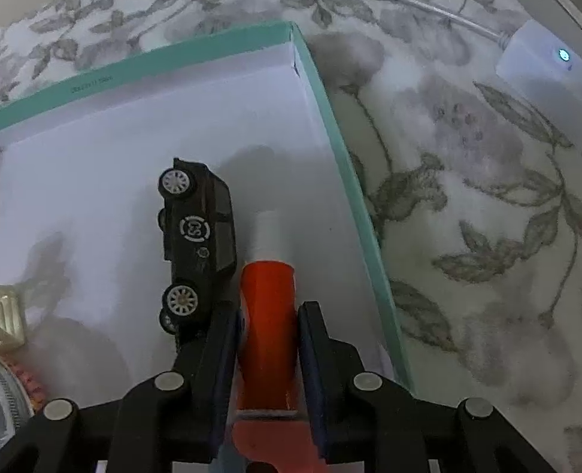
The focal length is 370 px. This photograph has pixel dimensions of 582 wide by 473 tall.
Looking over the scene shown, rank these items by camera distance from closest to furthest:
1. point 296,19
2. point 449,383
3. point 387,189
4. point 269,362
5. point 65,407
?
point 65,407 → point 269,362 → point 449,383 → point 387,189 → point 296,19

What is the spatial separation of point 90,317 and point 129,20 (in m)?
0.21

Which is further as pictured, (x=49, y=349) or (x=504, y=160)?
(x=504, y=160)

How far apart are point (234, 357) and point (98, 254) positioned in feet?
0.30

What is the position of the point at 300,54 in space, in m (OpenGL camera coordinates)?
(0.006, 0.089, -0.166)

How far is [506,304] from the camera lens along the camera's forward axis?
0.14m

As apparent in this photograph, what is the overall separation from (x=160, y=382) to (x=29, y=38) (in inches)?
12.73

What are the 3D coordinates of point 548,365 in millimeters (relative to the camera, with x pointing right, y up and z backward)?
(117, -59, -130)

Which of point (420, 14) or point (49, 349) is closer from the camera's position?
point (49, 349)

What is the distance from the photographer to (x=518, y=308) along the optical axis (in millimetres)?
140

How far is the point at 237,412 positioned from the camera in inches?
4.34

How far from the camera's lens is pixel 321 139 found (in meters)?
0.17

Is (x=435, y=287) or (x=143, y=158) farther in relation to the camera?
(x=143, y=158)

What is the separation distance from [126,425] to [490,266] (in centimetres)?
15.1

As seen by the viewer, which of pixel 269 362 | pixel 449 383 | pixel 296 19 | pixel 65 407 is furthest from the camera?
pixel 296 19

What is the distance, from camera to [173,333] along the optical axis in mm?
133

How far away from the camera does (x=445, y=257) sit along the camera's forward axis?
150 millimetres

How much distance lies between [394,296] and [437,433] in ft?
0.26

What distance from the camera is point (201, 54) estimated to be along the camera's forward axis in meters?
0.17

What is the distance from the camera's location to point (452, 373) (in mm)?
132

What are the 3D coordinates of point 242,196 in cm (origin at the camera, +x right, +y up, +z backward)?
(-2.1, 1.7, -16.1)

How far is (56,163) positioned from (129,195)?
0.06 meters

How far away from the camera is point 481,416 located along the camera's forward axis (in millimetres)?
66
